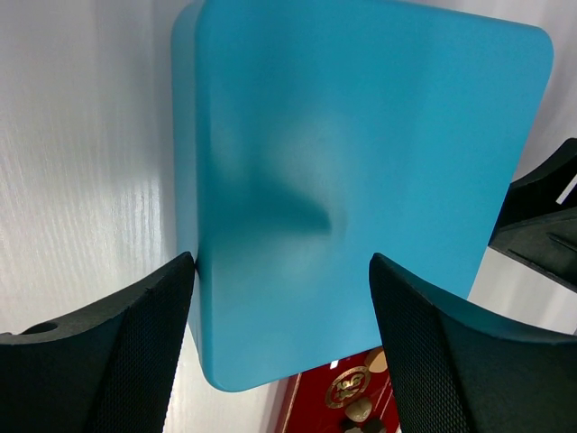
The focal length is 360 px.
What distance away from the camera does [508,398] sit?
60 millimetres

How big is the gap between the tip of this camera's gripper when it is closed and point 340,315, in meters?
0.061

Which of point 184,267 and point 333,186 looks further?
point 333,186

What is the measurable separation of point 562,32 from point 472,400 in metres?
0.331

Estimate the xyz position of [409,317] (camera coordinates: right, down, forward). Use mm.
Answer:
(35, 29, 102)

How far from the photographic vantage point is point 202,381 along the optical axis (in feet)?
0.874

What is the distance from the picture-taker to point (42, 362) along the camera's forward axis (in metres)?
0.055

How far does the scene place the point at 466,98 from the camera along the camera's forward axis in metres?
0.164

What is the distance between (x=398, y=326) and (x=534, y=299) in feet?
1.590

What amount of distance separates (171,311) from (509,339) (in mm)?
94

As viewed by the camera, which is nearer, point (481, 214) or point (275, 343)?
point (275, 343)

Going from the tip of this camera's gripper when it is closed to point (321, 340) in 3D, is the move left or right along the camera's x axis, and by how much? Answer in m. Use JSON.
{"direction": "right", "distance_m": 0.021}

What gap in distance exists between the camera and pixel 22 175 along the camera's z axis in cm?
15.9

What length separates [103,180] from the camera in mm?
175

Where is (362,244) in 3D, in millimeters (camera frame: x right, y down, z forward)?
(36, 13, 174)

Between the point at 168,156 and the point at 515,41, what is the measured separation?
0.577 feet

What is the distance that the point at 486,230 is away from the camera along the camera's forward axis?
0.217m

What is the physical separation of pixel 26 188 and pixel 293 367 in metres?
0.159

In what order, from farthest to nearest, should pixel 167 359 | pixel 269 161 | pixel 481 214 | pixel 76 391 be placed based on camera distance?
pixel 481 214
pixel 269 161
pixel 167 359
pixel 76 391

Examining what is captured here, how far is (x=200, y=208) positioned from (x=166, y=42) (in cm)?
8.6

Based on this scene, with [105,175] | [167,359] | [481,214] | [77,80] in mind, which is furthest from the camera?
[481,214]

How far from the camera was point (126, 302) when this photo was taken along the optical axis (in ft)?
0.297

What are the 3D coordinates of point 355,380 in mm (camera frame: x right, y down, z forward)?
(67, 163, 356)

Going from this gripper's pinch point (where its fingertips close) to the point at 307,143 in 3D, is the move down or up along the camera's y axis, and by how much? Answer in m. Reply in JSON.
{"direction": "up", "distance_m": 0.047}

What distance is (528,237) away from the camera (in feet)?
0.737

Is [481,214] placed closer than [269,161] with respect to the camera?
No

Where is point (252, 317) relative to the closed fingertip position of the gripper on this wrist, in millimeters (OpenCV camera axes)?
(-13, 27, 12)
